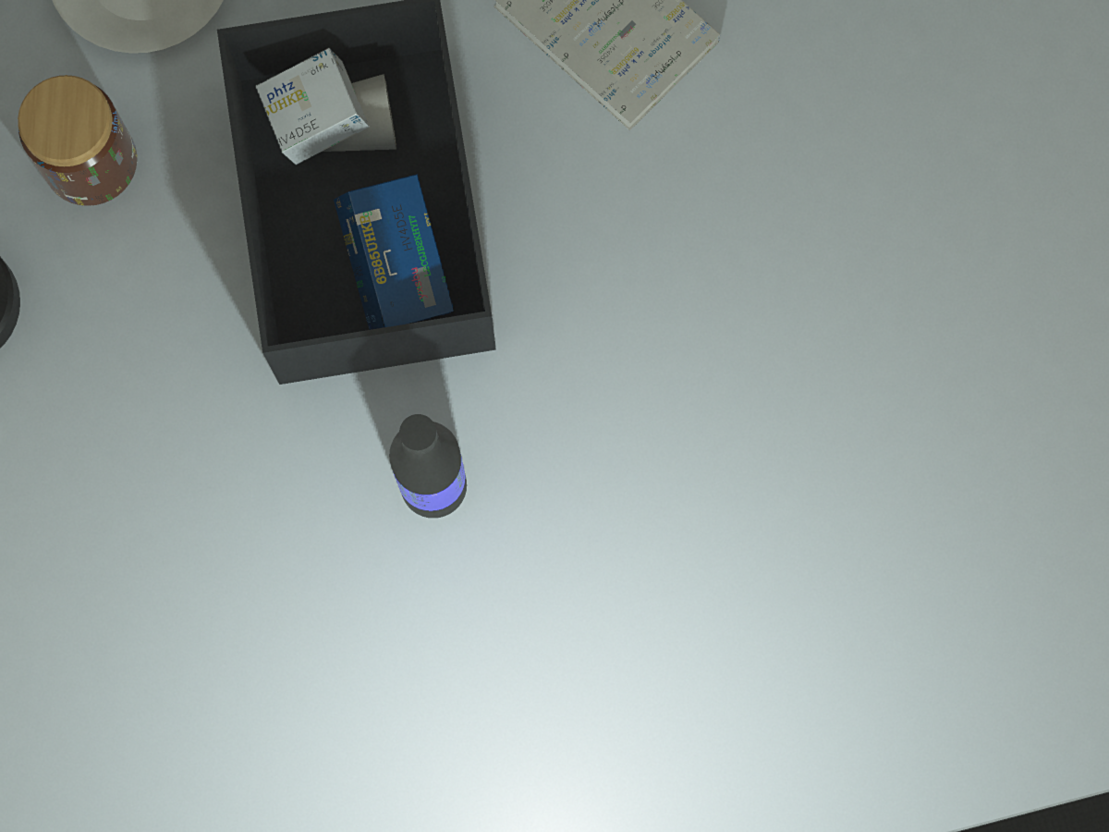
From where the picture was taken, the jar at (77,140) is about 2.03 m away.
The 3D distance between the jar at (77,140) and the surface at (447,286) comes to 0.36 m.
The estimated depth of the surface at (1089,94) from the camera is 2.16 m.
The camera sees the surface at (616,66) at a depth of 2.15 m.
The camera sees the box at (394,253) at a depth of 2.03 m.
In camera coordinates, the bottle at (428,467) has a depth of 1.92 m.
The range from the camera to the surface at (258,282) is 2.00 m.
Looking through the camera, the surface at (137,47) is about 2.16 m away.
